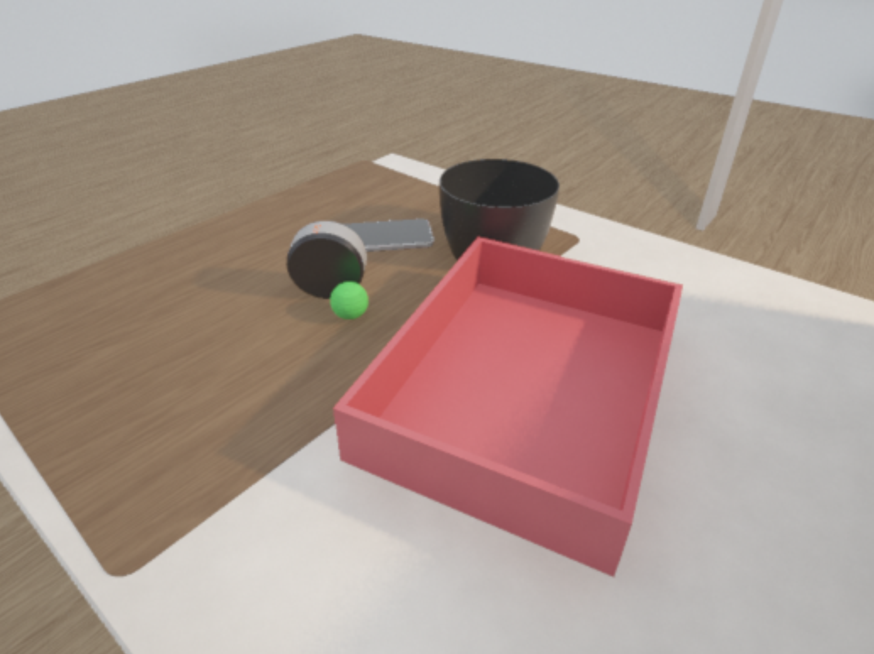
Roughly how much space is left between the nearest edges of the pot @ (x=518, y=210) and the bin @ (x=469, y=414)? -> 0.009 m.
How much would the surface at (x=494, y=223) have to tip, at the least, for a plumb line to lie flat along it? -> 4 degrees.
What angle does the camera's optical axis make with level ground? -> 38 degrees.
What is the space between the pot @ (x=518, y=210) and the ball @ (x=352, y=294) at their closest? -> 0.134 m.
